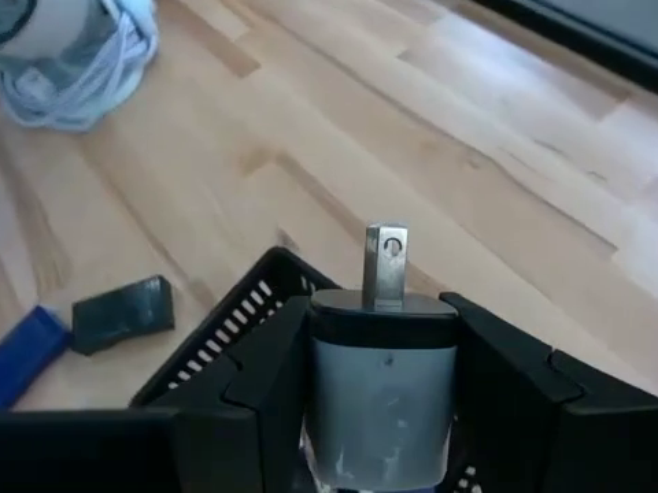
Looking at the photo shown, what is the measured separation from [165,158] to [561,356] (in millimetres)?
356

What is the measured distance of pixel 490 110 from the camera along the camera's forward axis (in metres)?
0.338

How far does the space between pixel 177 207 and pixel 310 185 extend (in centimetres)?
10.3

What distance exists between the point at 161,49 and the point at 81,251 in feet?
0.734

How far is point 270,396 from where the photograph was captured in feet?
0.217

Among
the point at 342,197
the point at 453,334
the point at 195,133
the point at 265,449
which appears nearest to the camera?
the point at 265,449

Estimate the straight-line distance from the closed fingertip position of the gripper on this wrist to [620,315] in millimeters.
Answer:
210

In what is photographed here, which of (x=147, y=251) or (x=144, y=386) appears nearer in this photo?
(x=144, y=386)

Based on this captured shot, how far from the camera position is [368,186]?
322 millimetres

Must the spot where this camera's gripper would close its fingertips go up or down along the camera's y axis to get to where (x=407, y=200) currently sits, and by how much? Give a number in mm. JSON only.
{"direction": "up", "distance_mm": 51}

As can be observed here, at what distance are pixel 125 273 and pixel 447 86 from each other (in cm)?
28.4

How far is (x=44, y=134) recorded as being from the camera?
0.409 metres

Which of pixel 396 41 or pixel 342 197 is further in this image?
pixel 396 41

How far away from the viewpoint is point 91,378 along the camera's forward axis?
0.938 ft

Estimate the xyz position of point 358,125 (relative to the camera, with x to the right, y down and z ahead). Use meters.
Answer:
(0.024, -0.096, 0.352)

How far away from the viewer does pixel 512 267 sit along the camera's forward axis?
0.275m

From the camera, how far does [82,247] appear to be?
0.339 m

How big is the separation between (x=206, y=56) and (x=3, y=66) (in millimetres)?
169

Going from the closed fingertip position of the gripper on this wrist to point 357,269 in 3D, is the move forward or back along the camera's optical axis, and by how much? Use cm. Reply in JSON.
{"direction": "forward", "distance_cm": 18.3}

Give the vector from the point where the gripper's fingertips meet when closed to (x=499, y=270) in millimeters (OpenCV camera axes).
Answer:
(93, -4, 166)

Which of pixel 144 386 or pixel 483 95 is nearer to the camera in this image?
pixel 144 386

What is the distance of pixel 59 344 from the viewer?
28.9 cm

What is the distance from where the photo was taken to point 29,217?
1.188 feet

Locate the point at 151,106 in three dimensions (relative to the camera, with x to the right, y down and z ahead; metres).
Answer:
(-0.159, -0.126, 0.404)

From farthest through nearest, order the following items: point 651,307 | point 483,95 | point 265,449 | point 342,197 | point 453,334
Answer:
point 483,95
point 342,197
point 651,307
point 453,334
point 265,449

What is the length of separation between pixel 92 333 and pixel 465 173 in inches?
10.63

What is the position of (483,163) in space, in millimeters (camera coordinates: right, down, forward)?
(111, -59, 315)
